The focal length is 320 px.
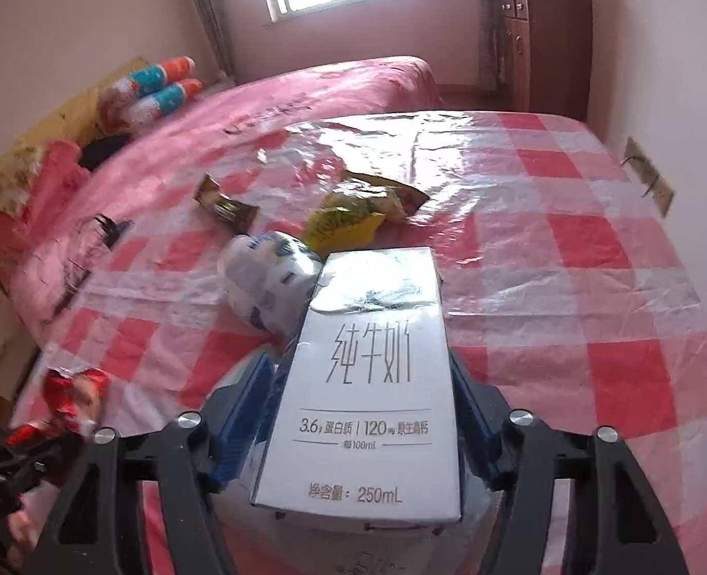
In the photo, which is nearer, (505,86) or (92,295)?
(92,295)

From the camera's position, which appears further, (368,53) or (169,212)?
(368,53)

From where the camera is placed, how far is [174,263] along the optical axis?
261mm

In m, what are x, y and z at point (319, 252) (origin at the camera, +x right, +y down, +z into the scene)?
(-0.021, -0.022, 0.197)

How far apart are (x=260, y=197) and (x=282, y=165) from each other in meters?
0.065

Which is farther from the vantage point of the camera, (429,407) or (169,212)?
(169,212)

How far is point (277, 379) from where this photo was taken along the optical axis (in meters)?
0.105

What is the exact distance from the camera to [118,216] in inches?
26.64

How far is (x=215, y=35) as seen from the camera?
1982 mm

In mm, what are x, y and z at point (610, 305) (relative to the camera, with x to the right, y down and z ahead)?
(151, 12, 140)

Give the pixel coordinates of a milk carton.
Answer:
(365, 389)

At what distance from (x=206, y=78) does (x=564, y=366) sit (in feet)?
10.847

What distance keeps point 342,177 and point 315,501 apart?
0.239 m

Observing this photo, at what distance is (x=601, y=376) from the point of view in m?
0.118

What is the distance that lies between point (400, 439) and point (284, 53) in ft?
9.855

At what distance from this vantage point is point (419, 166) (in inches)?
10.75

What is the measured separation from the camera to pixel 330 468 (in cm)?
7.4

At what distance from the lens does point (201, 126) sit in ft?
3.375
